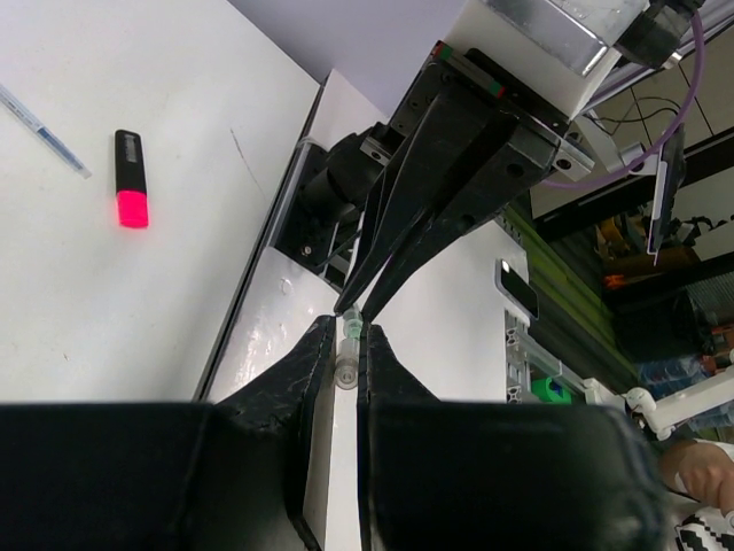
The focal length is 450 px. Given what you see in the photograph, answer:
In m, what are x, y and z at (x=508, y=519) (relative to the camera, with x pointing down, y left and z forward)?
(0.016, -0.009, 0.029)

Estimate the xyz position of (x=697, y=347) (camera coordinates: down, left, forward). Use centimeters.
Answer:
(54.5, -266.8, 359.3)

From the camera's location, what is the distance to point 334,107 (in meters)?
0.718

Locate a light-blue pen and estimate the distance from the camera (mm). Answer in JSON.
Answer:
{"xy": [40, 127], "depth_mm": 401}

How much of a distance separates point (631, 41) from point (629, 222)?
15.948 feet

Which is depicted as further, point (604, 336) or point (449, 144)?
point (604, 336)

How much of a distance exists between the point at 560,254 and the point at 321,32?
11.361 feet

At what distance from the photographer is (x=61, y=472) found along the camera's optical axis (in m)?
0.031

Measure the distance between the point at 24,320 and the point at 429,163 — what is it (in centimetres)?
34.4

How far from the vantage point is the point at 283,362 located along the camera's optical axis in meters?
0.103

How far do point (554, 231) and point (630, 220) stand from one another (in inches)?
50.65

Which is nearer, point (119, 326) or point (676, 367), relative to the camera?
point (119, 326)

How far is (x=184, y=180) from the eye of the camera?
0.490 metres

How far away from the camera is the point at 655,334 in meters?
3.780

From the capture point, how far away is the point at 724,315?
3.677m

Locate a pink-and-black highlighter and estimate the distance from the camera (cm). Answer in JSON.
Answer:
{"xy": [132, 177], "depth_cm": 43.5}

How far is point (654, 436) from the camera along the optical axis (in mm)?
900

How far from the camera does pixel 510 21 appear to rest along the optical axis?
0.139 meters
